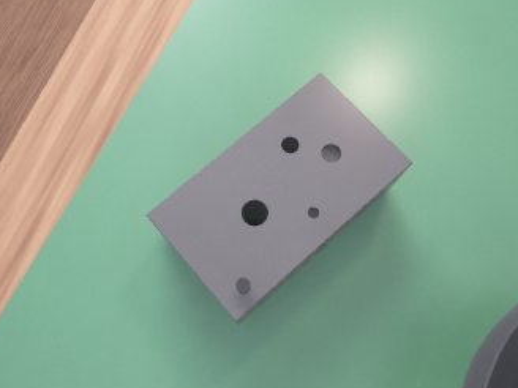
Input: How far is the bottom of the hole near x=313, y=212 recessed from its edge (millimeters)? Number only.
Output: 4
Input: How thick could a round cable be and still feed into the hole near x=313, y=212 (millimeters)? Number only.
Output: 5
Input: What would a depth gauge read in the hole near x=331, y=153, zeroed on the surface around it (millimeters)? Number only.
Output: 4
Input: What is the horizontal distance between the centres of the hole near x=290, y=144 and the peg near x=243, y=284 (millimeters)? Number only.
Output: 69
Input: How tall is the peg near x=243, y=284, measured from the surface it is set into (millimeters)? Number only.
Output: 9
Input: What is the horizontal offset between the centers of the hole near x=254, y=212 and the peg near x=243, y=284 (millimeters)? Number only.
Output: 33
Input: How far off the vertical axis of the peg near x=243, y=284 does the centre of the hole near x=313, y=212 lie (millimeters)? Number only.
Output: 45
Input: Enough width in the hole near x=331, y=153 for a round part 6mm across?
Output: Yes.
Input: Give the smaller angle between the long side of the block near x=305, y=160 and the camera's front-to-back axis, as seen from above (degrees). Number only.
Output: 47
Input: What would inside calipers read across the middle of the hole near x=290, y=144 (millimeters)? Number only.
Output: 8
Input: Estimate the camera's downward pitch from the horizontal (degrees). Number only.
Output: 74
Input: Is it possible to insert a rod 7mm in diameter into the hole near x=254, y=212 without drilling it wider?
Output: Yes.
